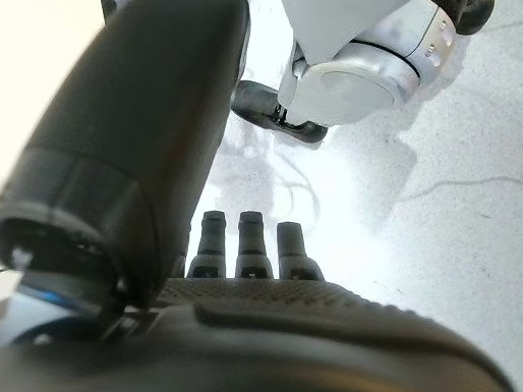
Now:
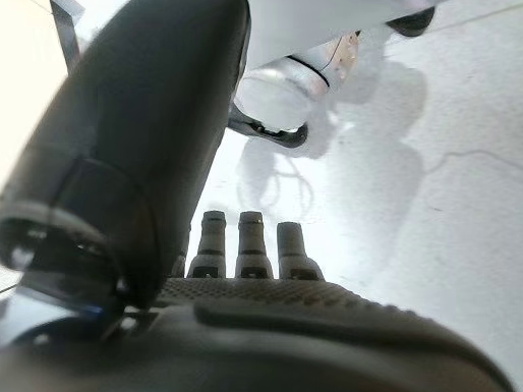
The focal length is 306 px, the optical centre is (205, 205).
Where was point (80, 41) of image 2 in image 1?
hidden
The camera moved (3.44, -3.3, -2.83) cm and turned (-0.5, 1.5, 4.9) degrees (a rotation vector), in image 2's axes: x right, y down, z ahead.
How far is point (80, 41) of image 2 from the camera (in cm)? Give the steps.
In image 1: hidden, so can't triangulate
Estimated depth ≈ 84.0 cm
